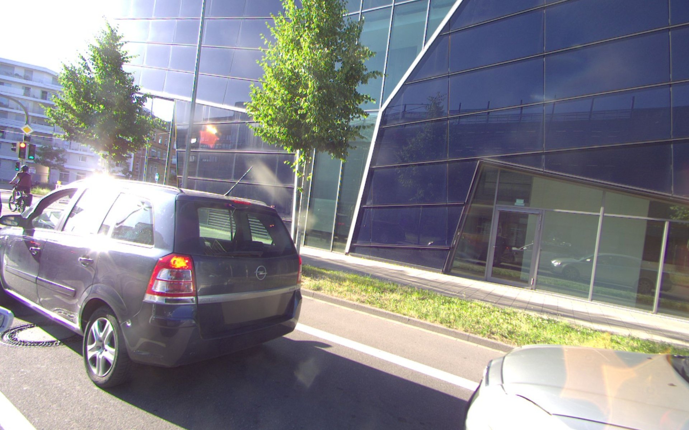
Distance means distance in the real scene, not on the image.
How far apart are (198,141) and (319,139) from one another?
1284 cm

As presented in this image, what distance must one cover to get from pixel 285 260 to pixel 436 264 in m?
8.73

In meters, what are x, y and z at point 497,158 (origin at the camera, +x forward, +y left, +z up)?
(10.54, -4.52, 1.89)

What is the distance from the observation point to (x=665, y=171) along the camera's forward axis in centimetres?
856

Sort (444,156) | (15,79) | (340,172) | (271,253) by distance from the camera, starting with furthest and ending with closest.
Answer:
(15,79) > (340,172) > (444,156) > (271,253)

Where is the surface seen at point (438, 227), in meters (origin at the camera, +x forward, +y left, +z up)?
(11.42, -2.98, -0.08)

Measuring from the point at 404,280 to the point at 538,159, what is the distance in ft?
16.5

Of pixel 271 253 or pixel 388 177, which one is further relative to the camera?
pixel 388 177

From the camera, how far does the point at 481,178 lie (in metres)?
11.4

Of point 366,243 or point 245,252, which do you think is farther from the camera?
point 366,243

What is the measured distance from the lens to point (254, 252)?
9.92 ft

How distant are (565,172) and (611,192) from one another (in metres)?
1.22

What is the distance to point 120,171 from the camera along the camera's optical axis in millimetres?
73818

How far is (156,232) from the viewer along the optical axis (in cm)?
272

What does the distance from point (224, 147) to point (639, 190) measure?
1566 cm

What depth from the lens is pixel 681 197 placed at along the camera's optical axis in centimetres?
838

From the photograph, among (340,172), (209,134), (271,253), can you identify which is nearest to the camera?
(271,253)

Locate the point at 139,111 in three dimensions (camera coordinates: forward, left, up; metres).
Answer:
(14.42, 8.42, 4.42)

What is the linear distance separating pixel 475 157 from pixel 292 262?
895 cm

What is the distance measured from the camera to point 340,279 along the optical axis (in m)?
8.52

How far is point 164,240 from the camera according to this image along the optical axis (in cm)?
265

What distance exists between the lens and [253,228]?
3227 mm

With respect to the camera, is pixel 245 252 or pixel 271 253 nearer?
pixel 245 252
